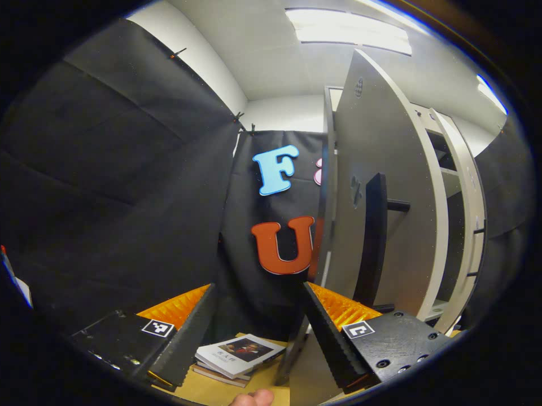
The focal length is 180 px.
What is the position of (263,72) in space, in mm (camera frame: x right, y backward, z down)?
(-64, -1467, -1587)

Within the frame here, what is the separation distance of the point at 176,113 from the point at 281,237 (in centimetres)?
82.6

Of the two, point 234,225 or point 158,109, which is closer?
point 158,109

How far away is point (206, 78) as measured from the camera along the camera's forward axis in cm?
111.4

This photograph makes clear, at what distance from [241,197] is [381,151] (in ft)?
2.94

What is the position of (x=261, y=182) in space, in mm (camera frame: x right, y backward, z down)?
(-54, -1045, -134)

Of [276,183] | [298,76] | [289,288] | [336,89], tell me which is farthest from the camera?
[298,76]

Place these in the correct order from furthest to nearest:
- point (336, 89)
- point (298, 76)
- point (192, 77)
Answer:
point (298, 76) > point (192, 77) > point (336, 89)

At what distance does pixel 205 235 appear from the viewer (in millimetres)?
838

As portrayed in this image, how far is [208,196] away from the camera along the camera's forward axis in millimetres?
866

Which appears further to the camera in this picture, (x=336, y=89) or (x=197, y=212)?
(x=197, y=212)

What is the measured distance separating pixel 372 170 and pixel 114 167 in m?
0.63

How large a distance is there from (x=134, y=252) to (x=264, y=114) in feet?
6.26

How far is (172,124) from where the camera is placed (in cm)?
56.5

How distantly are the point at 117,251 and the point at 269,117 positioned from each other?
190.6 centimetres

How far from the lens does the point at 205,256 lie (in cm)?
82.1

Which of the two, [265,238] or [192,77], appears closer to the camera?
[192,77]

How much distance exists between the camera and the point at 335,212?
341 mm

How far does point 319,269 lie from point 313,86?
215.5 centimetres

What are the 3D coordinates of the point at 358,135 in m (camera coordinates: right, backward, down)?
(0.137, -0.244, -0.120)

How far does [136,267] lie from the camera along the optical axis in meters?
0.46

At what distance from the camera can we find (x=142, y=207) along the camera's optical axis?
1.669 ft

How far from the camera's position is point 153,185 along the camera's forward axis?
0.55 m
